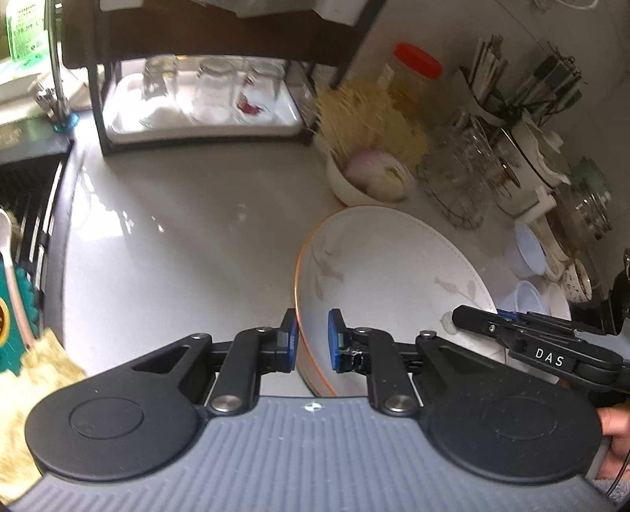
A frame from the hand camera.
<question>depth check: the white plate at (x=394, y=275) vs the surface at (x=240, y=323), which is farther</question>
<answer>surface at (x=240, y=323)</answer>
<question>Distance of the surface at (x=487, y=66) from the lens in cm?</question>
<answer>39.5</answer>
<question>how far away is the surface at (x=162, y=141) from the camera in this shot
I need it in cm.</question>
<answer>31.8</answer>
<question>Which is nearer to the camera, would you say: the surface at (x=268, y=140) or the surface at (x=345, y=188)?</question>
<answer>surface at (x=345, y=188)</answer>
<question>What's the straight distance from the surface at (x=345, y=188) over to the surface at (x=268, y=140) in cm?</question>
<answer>14.4</answer>
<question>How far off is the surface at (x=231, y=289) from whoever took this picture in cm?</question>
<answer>28.0</answer>
